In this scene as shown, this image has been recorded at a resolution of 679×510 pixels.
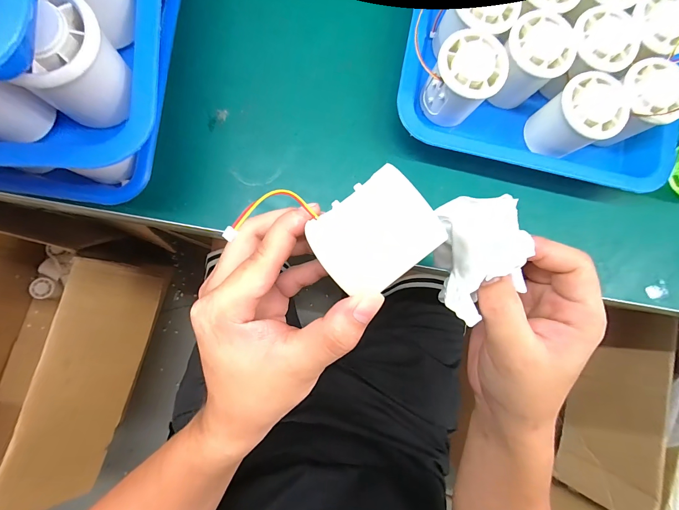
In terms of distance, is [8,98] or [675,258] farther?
[675,258]

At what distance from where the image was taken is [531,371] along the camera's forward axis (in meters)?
0.174

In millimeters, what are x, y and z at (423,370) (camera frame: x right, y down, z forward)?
(121, 164, 443)

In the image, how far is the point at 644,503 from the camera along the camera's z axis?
60.9cm

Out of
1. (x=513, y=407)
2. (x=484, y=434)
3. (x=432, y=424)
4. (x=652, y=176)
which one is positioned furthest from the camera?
(x=432, y=424)

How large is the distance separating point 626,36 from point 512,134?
106 mm

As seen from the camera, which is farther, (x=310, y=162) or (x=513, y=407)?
(x=310, y=162)

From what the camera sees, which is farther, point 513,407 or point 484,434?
point 484,434

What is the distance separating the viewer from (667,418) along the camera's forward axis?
2.045 ft

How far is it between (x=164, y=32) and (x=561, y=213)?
0.393m

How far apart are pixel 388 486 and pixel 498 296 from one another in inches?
9.62

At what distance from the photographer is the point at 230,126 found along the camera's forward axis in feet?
0.934

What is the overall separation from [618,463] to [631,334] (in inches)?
10.54

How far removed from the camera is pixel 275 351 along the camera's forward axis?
0.528ft

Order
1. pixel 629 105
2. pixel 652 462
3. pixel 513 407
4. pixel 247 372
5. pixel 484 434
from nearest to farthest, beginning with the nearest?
pixel 247 372, pixel 513 407, pixel 484 434, pixel 629 105, pixel 652 462

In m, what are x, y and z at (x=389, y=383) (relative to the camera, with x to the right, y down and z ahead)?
(0.073, 0.189, 0.457)

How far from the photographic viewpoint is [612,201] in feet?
0.990

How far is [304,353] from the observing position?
15.6 cm

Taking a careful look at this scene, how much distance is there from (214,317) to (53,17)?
6.82 inches

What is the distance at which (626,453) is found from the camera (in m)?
0.642

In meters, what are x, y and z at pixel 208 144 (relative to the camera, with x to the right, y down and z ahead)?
(-0.118, -0.099, 0.279)

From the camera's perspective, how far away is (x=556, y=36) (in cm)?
25.5

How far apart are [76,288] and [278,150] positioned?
0.519m
